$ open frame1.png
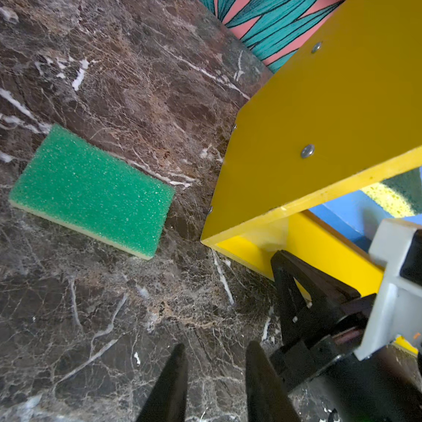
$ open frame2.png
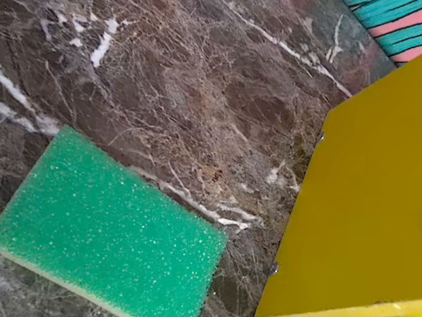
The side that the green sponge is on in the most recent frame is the left.
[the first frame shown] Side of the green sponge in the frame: left.
